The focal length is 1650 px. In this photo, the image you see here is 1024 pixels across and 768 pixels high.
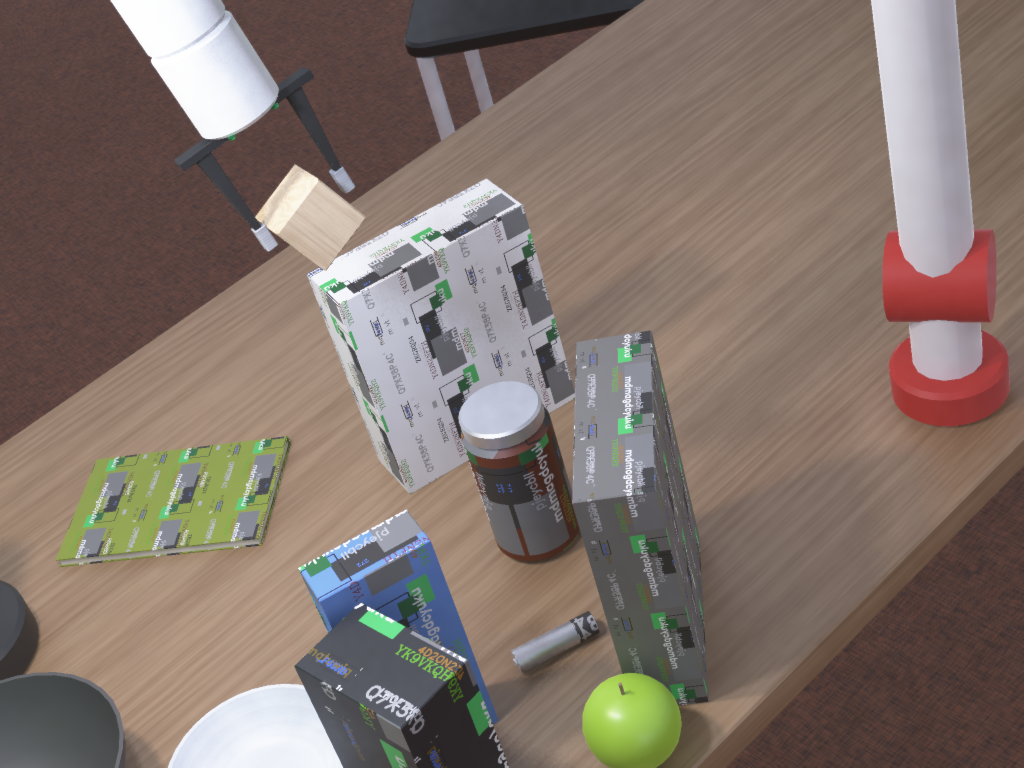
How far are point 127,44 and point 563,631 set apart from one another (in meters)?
3.26

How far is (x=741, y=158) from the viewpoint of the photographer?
1663mm

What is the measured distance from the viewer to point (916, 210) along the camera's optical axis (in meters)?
1.19

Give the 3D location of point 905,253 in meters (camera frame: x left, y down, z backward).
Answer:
(-0.294, -0.098, -1.233)

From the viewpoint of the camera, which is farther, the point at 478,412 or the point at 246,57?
the point at 478,412

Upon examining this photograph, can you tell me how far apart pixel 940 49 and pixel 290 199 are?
1.459 feet

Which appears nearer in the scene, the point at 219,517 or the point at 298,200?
the point at 298,200

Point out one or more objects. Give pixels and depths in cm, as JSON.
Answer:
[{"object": "box", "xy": [441, 326], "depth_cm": 132.4}]

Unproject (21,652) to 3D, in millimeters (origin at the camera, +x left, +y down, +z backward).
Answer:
(395, 216, -1326)

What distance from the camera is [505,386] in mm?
1250

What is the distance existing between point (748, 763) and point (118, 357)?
1537mm

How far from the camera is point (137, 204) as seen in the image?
3.49 m

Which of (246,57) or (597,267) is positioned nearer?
(246,57)

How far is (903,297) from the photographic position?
4.070 ft

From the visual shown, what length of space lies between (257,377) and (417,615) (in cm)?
53.6

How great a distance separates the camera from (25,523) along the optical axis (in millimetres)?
1484

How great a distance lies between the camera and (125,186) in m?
3.56

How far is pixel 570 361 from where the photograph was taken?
147.7 centimetres
